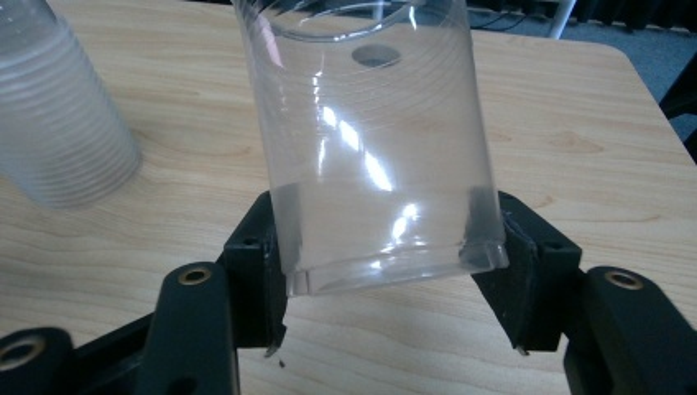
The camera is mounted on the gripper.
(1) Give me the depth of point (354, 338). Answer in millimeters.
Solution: 171 millimeters
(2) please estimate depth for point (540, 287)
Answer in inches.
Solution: 2.8 inches
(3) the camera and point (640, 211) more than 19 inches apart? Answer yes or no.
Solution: no
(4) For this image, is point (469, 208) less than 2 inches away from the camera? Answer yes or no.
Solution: no
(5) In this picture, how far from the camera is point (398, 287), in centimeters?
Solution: 18.9 centimeters
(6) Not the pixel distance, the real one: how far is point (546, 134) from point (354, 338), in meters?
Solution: 0.219 meters
